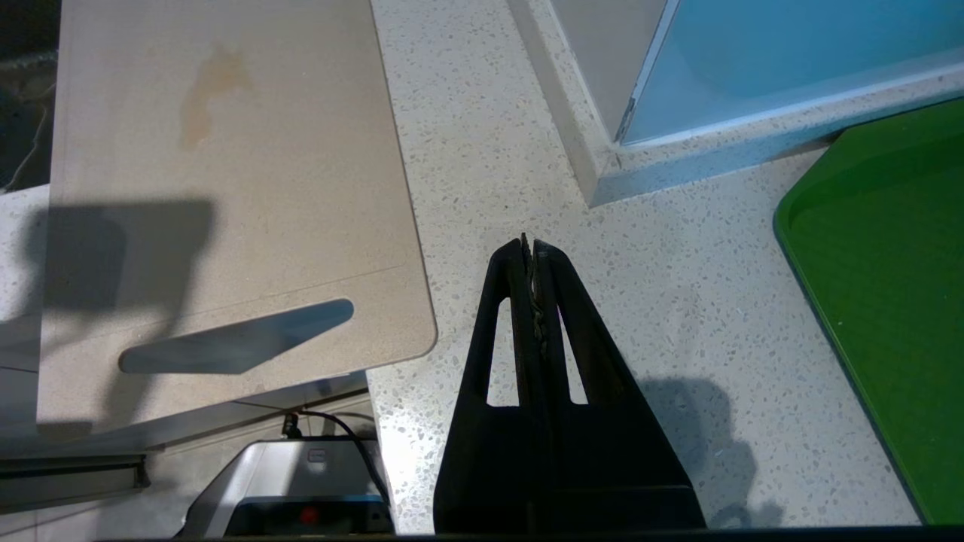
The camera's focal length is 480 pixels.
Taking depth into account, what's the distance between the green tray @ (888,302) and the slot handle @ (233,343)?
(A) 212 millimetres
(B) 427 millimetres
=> B
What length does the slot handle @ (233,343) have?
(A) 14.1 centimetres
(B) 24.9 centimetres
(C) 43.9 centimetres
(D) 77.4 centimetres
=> A
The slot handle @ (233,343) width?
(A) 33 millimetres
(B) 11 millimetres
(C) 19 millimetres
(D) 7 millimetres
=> A
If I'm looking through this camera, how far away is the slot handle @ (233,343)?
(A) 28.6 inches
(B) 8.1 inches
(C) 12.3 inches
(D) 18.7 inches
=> C
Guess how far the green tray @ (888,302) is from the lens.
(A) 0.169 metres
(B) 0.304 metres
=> B
